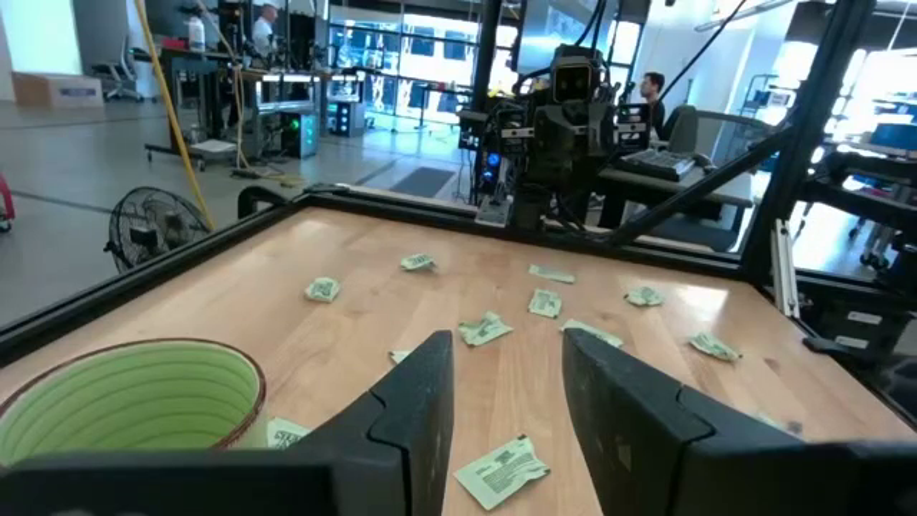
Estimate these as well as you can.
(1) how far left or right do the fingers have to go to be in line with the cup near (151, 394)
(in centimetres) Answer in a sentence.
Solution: The left/right gap between the gripper fingers and the cup near (151, 394) measures 15.3 cm left.
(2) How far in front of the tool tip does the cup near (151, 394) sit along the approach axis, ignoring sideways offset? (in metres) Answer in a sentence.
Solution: Counting only the direction the gripper points, the cup near (151, 394) is ahead of the jaw tips by 0.081 m.
